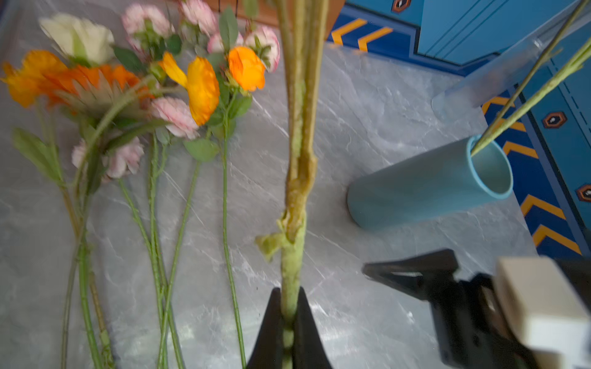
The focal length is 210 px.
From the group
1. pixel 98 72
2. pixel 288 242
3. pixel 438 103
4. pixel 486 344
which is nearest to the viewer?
pixel 288 242

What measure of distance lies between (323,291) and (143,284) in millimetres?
266

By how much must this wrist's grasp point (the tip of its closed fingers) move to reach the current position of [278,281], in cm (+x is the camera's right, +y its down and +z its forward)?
(-1.4, 10.0, 23.6)

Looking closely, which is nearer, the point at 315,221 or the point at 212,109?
the point at 212,109

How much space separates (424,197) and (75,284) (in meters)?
0.449

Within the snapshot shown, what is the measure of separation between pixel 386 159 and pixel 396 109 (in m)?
0.153

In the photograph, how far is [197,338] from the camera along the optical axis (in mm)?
278

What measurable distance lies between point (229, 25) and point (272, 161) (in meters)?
0.225

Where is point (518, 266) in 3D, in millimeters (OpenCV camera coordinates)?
(131, 46, 117)

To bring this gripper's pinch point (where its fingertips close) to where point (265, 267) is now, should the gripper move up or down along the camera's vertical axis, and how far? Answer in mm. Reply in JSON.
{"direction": "down", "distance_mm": 79}

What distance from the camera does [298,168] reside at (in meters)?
0.064

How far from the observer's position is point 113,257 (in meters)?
0.275

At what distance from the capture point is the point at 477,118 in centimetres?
65.0

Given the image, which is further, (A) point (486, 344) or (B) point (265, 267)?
(B) point (265, 267)

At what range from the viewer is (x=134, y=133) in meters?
0.261

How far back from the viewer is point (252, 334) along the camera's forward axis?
299 mm

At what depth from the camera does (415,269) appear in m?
0.186

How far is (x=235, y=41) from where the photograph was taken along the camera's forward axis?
36.2cm

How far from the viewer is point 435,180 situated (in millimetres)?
247

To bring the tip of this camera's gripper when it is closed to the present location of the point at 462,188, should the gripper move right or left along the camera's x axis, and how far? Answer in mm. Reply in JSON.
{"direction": "right", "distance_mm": 193}

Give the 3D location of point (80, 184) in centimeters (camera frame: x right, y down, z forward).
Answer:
(-25.0, 0.4, 24.8)

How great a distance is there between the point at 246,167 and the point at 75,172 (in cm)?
23.6

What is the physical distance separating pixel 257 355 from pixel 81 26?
44.8 centimetres

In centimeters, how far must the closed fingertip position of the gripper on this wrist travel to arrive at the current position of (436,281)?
17.4

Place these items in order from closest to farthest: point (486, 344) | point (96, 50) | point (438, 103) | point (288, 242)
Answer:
point (288, 242), point (486, 344), point (96, 50), point (438, 103)

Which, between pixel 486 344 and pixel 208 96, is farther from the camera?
pixel 208 96

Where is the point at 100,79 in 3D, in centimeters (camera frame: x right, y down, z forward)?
(-20.7, -10.5, 22.9)
